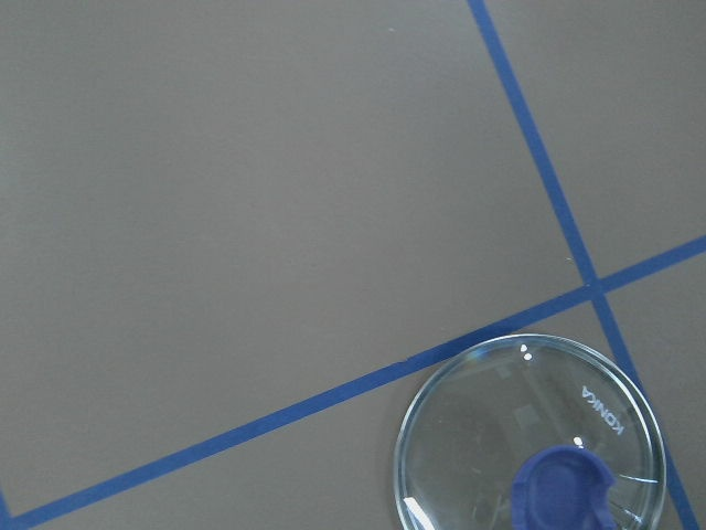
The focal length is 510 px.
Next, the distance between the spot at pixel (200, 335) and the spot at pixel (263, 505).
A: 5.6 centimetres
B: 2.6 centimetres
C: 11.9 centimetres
C
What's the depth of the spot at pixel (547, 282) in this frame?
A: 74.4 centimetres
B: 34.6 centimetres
B
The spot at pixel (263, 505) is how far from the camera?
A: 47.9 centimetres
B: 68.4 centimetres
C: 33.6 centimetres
C
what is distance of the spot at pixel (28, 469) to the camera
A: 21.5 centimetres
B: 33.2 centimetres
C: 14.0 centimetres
B
